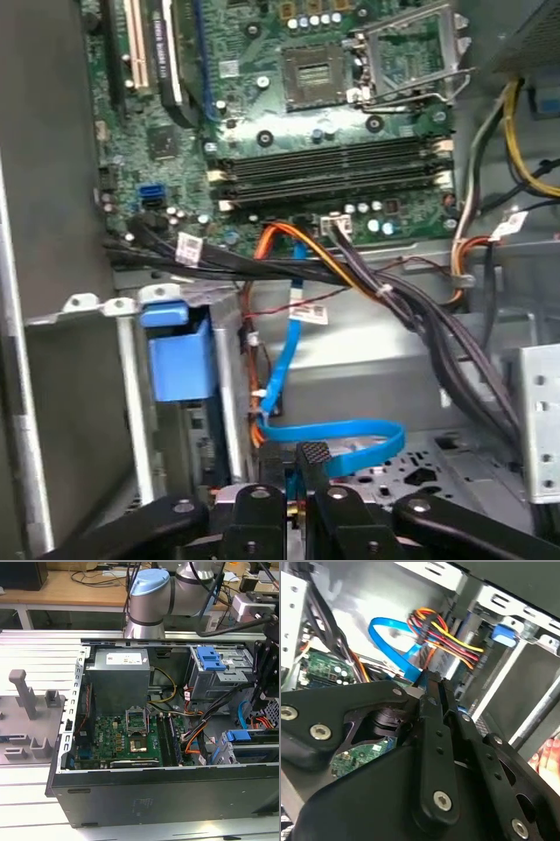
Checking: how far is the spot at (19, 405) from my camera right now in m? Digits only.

0.179

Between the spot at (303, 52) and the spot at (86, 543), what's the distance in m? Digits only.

0.313

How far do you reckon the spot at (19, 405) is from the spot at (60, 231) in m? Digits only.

0.104

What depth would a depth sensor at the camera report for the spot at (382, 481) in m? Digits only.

0.292

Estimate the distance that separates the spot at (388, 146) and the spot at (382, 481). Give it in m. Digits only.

0.219

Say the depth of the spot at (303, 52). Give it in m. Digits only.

0.319

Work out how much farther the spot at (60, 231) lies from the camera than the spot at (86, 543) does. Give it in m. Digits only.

0.154

